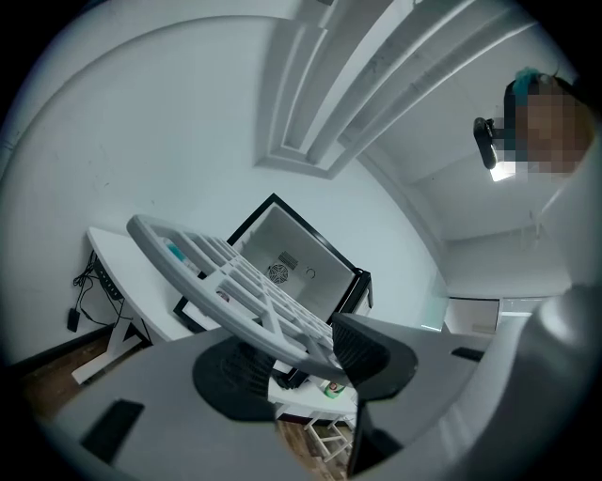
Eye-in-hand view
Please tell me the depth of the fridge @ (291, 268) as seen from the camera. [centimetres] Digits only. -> 62.8
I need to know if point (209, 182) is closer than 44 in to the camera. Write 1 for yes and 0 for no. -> 1
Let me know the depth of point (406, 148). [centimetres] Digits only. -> 135.7
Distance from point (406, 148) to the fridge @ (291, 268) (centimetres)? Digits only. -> 201.6
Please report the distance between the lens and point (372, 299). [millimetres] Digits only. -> 633
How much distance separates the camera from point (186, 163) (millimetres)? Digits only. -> 482
